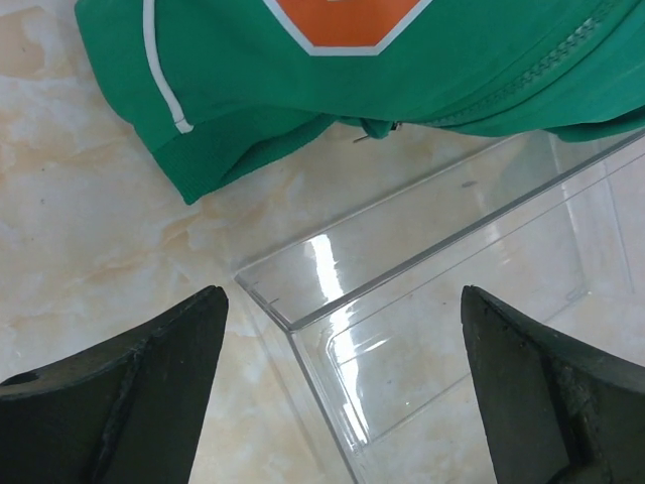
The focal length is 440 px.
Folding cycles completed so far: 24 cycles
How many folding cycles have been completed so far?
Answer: A total of 24 cycles have been completed so far.
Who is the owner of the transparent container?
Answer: The photo cannot show that.
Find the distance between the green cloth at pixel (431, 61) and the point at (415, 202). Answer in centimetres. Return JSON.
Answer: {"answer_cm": 11.8}
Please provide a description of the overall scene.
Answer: A clear, open rectangular container rests on a glossy cream surface with tan marbling. A green garment with white trim and an orange patch lies along the upper part of the view. Two dark gripper fingers extend in from the lower left and lower right.
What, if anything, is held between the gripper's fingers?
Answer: Nothing appears to be held.
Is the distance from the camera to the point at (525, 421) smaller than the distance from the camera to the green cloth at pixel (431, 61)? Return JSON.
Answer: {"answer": true}
